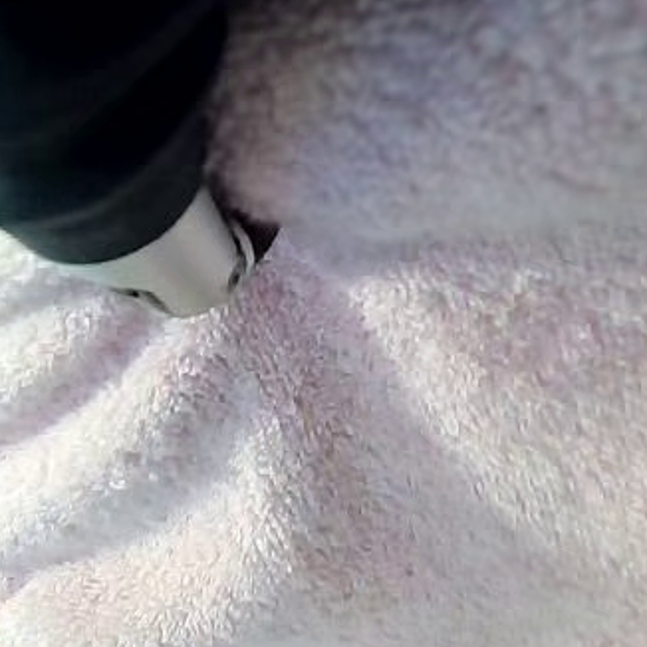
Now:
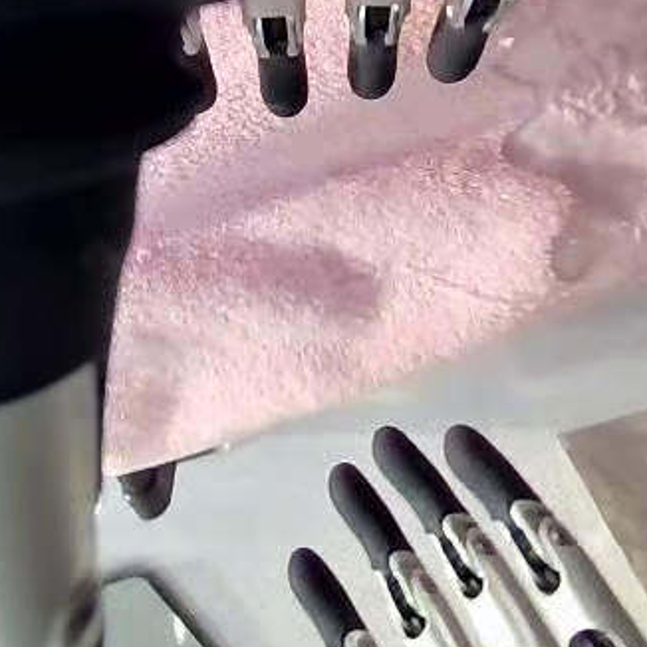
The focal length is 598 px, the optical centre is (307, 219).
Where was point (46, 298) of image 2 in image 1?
on the gripper
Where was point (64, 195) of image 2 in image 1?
on the gripper
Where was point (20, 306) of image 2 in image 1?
on the gripper
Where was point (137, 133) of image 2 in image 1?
on the gripper
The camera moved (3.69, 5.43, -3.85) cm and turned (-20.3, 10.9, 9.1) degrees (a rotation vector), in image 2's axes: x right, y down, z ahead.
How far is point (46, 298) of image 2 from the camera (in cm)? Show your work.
Match in image 1: it moves with the camera, so can't triangulate
Depth ≈ 7.6 cm
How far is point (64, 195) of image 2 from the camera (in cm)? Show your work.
Match in image 1: it moves with the camera, so can't triangulate
Depth ≈ 6.9 cm
